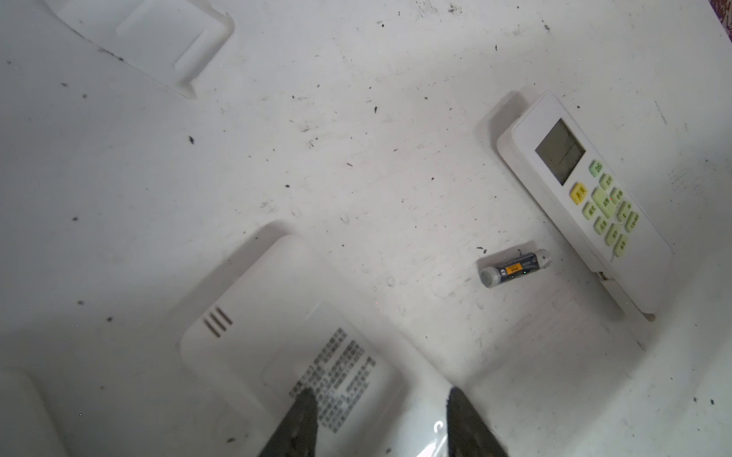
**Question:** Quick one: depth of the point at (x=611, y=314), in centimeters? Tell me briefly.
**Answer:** Roughly 17.2 cm.

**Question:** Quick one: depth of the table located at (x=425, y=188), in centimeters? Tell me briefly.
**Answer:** Roughly 15.0 cm.

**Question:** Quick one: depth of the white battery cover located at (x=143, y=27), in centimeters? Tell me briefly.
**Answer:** Roughly 12.4 cm.

